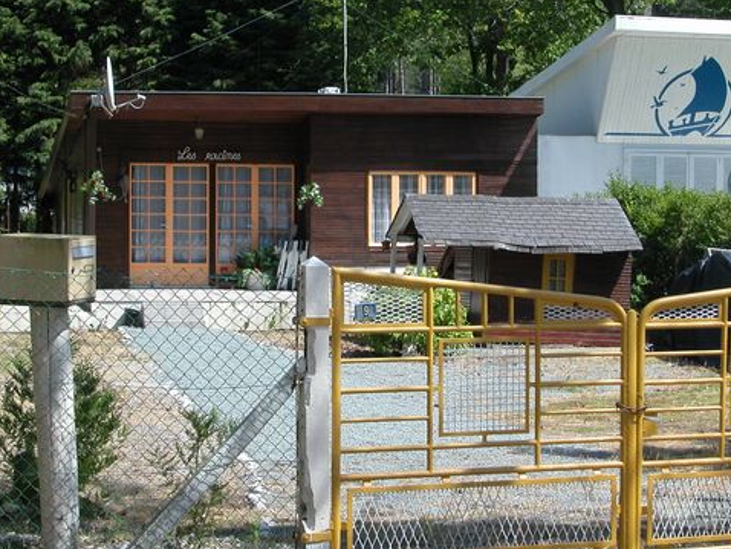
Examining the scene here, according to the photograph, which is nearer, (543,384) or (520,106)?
(543,384)

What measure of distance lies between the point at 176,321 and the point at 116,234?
25.7 feet

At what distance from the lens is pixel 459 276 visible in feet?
60.2

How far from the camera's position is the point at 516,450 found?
9321 millimetres

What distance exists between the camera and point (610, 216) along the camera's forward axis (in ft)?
62.7

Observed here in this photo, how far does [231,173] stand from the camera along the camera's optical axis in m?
25.1

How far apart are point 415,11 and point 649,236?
18.5m

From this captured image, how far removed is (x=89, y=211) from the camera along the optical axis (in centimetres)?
2443

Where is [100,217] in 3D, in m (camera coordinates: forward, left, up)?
(24.45, 5.34, 1.14)

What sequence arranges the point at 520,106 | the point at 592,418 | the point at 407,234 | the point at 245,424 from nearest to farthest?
1. the point at 245,424
2. the point at 592,418
3. the point at 407,234
4. the point at 520,106

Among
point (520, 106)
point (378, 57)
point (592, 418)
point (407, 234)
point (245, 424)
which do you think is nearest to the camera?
point (245, 424)

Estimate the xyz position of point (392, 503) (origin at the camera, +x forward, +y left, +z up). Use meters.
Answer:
(6.98, -0.15, -1.31)

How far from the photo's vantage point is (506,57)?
139 ft

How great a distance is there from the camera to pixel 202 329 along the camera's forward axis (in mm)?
18305

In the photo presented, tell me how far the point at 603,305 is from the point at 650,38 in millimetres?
20180

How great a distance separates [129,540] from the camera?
6269mm

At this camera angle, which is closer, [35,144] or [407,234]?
[407,234]

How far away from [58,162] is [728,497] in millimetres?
29431

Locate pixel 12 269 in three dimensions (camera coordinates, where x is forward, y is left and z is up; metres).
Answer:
(5.41, 1.57, 0.02)

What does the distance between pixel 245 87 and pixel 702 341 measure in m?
25.5

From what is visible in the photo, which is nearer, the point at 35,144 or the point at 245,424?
the point at 245,424

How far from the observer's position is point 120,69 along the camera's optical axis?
40.0 meters

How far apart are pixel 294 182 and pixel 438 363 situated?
64.8ft
